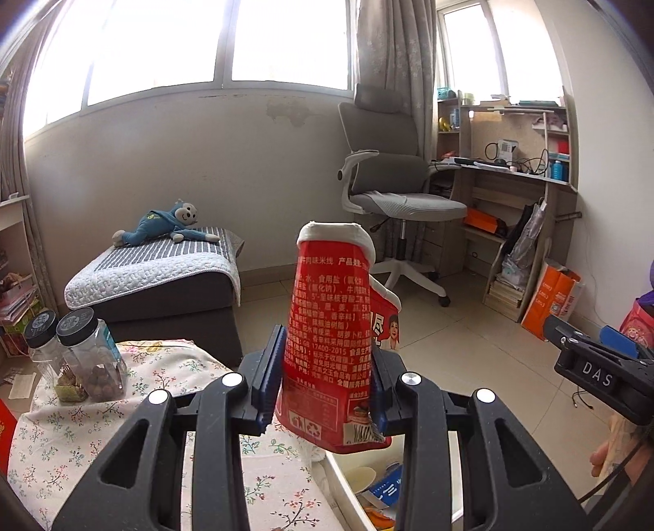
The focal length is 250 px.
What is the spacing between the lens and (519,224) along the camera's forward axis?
0.883 metres

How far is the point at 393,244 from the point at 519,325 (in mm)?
856

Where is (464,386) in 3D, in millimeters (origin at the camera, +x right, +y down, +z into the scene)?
(464, 377, 661)

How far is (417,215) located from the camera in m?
0.890

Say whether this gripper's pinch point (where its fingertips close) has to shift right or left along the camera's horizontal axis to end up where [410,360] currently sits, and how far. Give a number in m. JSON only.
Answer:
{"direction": "right", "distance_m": 0.308}

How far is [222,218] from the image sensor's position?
116.0 cm

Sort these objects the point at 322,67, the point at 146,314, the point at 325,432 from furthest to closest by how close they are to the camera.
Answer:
the point at 322,67 > the point at 146,314 > the point at 325,432

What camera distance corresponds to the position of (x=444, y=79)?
135.8 cm

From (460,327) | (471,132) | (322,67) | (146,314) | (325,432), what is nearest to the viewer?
(325,432)

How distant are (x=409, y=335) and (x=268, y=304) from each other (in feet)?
2.119

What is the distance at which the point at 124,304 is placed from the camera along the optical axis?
520 millimetres

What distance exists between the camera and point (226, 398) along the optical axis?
66mm

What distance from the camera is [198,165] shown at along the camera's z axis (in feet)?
3.327

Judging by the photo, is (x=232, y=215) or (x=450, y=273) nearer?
(x=232, y=215)

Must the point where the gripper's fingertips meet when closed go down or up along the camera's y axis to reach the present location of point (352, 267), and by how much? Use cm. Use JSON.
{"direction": "up", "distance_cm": 3.6}

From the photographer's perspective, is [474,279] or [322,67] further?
[474,279]

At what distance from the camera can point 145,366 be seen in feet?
1.262

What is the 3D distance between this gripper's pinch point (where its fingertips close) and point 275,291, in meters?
1.182

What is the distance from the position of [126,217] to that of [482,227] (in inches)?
75.37

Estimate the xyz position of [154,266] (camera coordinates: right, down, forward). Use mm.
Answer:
(-449, -10, 570)

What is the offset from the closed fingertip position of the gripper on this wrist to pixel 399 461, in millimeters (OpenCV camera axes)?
(170, 384, 286)

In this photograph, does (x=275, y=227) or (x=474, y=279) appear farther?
(x=474, y=279)

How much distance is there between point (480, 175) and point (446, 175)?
0.263 m

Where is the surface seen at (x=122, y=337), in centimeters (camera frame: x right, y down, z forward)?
(-57.9, 19.3, 54.2)

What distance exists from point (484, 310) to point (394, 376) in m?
1.290

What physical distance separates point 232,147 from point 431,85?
3.956ft

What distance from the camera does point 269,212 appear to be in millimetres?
1254
